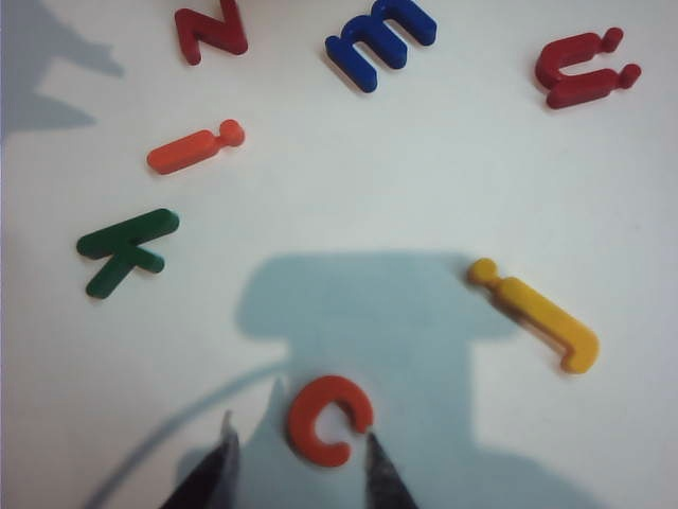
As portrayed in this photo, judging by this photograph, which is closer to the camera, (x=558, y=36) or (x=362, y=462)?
(x=362, y=462)

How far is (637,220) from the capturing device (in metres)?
0.145

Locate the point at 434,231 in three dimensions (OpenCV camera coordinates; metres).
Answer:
(0.028, -0.007, 0.149)

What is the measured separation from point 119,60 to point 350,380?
139 millimetres

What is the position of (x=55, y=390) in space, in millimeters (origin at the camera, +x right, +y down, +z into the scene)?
(-88, 42, 147)

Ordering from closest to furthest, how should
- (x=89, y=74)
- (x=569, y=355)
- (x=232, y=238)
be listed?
(x=569, y=355), (x=232, y=238), (x=89, y=74)

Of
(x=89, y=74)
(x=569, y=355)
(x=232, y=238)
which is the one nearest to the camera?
(x=569, y=355)

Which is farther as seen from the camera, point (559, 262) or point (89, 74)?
point (89, 74)

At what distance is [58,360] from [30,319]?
1.7cm

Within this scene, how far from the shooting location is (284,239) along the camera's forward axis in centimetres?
15.3

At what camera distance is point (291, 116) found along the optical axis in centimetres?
16.3

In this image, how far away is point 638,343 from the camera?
0.447 feet

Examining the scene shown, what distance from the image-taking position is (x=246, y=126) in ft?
0.537

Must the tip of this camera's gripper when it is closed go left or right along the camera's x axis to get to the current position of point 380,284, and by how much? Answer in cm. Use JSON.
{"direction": "right", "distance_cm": 2.0}

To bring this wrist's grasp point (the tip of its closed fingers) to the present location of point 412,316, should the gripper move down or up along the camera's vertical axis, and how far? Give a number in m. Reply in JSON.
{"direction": "up", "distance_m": 0.018}

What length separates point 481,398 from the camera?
136 millimetres

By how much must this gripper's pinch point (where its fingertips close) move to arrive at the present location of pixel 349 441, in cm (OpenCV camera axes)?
(1.0, 1.6, 4.0)

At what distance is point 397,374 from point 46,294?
11.4 cm

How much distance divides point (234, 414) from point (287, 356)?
2.2 centimetres

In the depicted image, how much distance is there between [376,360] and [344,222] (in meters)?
0.044

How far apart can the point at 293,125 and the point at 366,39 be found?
39mm

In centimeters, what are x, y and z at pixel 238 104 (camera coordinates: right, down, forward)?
(-3.7, -5.1, 16.6)

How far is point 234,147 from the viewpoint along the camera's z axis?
16.2cm

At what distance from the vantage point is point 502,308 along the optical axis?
0.465ft

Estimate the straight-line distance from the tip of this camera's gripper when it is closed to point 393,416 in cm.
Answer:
4.8

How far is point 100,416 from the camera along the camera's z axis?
143mm

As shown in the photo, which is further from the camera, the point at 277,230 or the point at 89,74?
the point at 89,74
